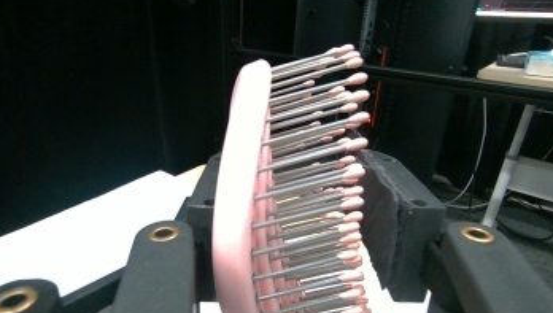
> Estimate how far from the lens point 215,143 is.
I'd say 5.1 feet.
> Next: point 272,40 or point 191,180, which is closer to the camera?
Point 191,180.
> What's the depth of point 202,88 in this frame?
4.8 feet.
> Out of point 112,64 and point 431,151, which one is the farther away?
Point 431,151 is farther.
